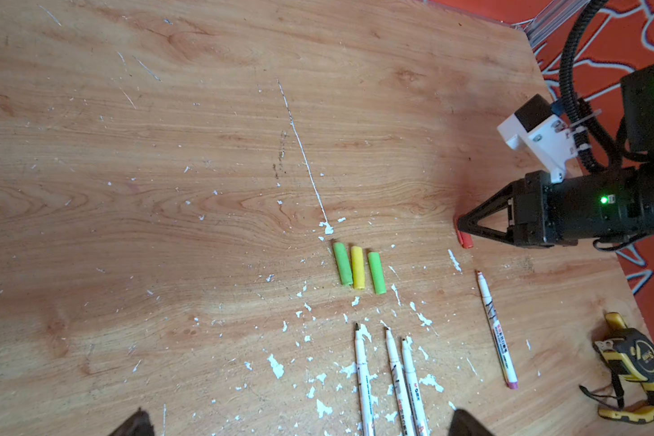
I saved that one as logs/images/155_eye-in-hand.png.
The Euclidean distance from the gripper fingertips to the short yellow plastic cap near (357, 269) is 0.23 meters.
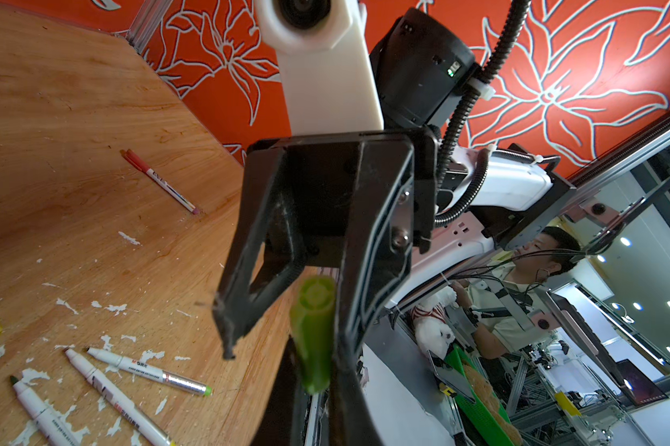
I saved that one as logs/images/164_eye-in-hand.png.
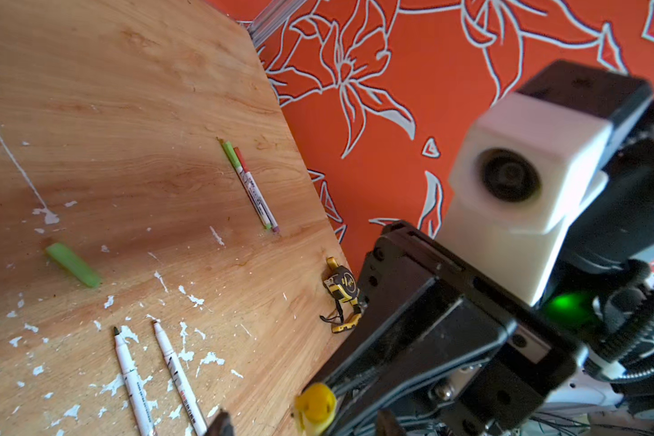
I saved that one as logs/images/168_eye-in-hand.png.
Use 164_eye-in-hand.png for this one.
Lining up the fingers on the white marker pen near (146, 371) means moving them 0.16 meters to the left and 0.18 meters down.
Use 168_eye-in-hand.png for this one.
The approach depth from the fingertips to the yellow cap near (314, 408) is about 0.01 meters.
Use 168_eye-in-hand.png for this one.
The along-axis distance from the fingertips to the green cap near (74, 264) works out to 0.15 meters.
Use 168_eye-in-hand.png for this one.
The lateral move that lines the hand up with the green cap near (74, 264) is 0.17 meters to the left.
